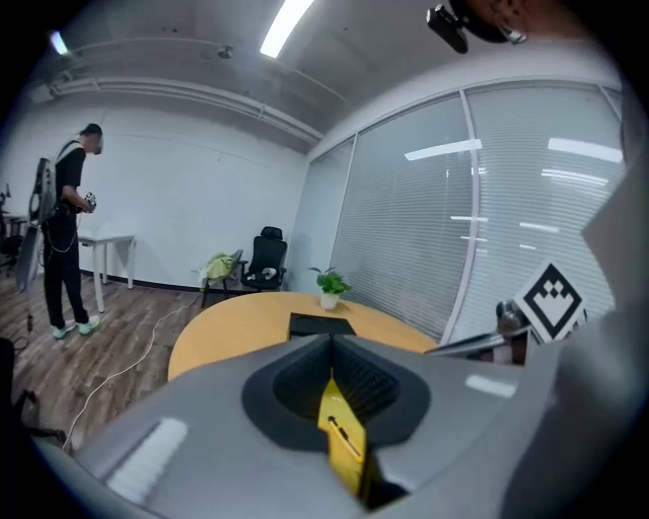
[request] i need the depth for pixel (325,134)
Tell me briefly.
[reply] Roughly 198.7 cm.
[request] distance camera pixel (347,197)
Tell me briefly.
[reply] 139.0 cm or so.
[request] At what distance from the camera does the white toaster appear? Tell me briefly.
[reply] I can't answer that: there isn't a white toaster in the photo.
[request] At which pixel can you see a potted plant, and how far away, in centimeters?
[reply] (330,287), 77.9 cm
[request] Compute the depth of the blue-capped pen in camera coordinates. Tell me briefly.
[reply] I don't see any blue-capped pen in this image.
